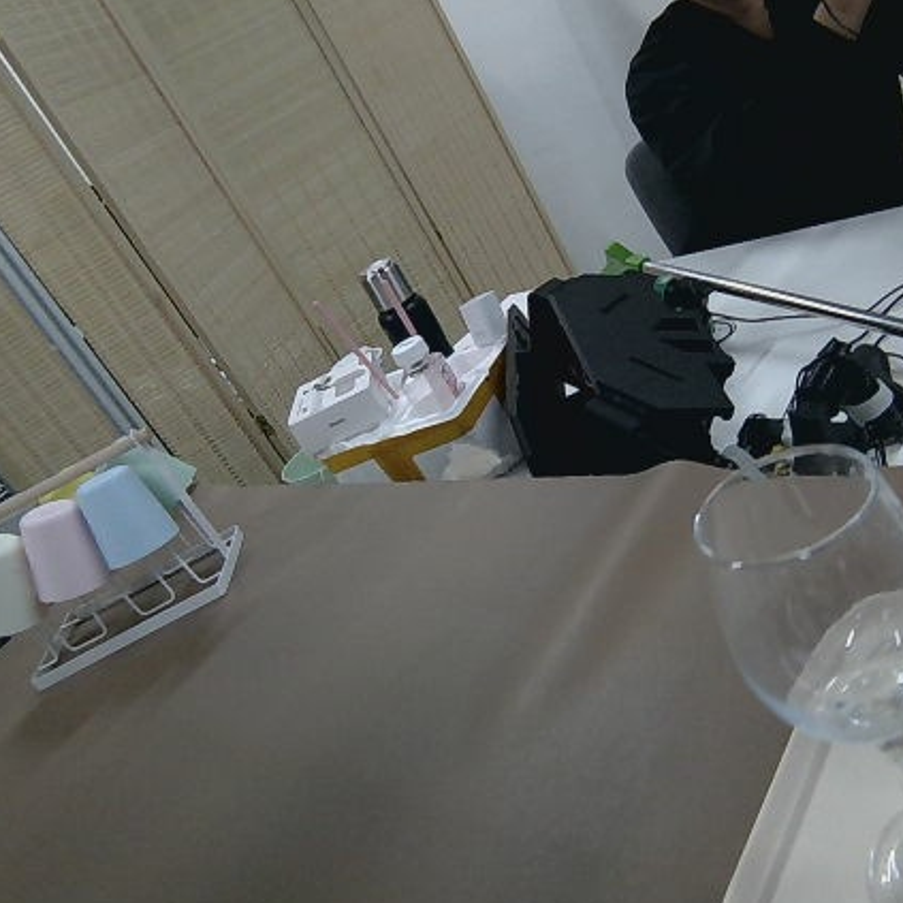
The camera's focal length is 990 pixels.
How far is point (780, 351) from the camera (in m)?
1.104
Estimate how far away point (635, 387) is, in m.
0.885
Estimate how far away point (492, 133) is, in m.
2.597
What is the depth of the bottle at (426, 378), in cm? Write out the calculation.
True size: about 9.1 cm
Opposite edges: (404, 339), (443, 408)
Size in pixels = sqrt((443 - 404)^2 + (408 - 339)^2) = 79 px
Depth = focal length * true size / size in pixels = 990 * 9.1 / 79 = 114.0 cm
